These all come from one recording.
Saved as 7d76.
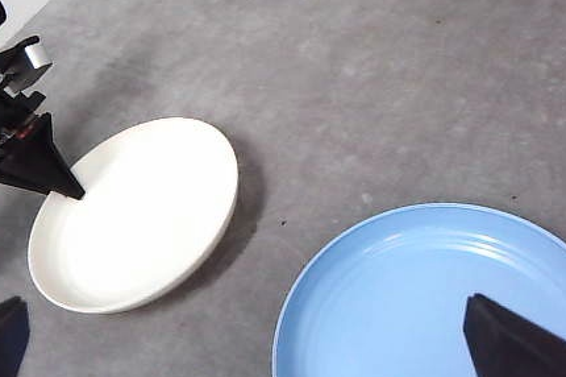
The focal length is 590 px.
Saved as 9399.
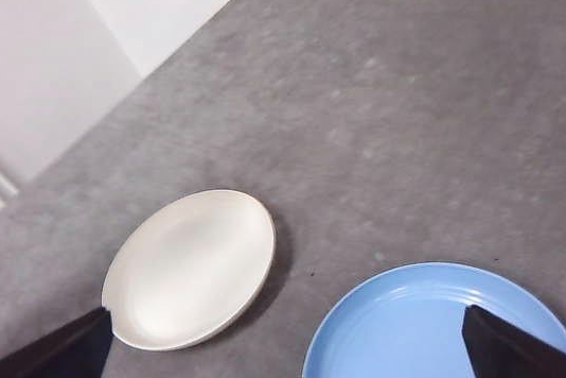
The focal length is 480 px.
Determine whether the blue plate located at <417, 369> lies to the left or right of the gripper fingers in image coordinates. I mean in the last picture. Right
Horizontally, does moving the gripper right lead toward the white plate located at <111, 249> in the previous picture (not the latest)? No
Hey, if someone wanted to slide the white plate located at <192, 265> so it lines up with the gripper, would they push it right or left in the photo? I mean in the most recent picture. Right
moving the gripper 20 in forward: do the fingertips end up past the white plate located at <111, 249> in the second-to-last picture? Yes
